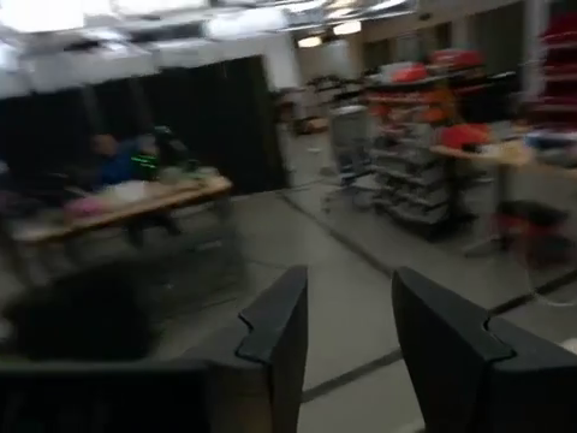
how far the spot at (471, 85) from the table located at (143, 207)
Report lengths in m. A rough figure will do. 2.4 m
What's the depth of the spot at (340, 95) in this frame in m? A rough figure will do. 5.3 m
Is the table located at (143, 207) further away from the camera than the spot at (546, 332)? Yes
